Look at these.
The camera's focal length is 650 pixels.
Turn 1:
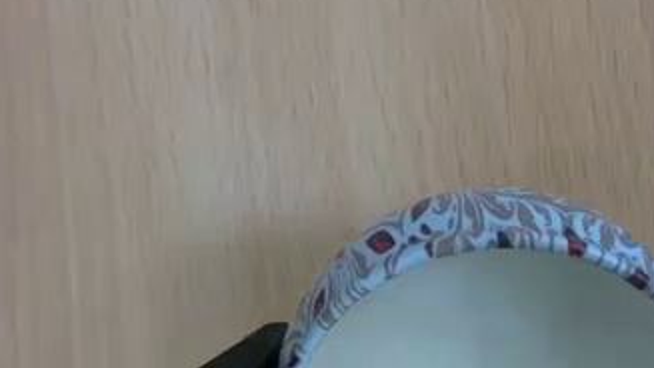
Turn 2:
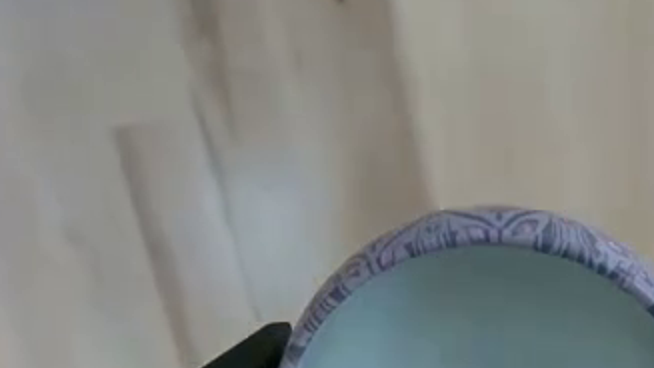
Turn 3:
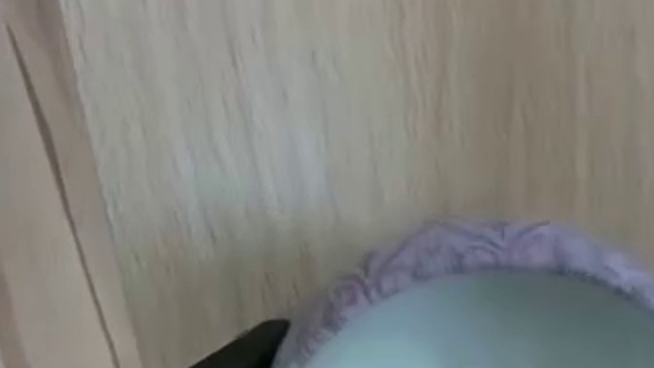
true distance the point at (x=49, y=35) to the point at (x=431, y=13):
20.8 cm.
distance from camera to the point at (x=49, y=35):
27.3 cm.
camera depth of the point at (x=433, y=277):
7.6 cm.
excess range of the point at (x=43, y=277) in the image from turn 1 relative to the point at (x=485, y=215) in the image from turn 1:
6.3 cm.
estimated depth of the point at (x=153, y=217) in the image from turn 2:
35.1 cm.
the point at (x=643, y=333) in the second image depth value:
7.2 cm.
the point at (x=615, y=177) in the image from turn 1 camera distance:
12.1 cm.
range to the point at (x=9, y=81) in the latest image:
27.6 cm.
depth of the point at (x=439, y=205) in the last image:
10.5 cm.
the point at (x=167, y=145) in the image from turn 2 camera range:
35.1 cm.
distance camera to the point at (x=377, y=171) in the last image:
10.6 cm.
